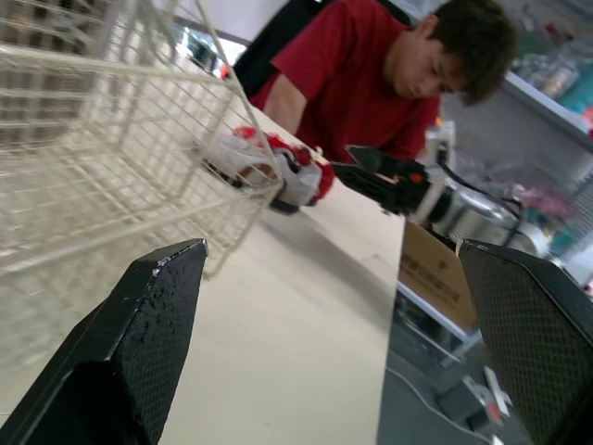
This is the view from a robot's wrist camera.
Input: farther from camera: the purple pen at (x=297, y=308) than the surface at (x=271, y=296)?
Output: There isn't a purple pen in this view.
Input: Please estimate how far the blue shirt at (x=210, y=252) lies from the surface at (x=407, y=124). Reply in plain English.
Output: I can't spot any blue shirt.
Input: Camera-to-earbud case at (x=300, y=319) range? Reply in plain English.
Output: I'd need a view that shows the earbud case, and this one doesn't.
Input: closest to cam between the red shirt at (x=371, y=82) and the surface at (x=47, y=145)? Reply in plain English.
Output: I'd say the surface at (x=47, y=145).
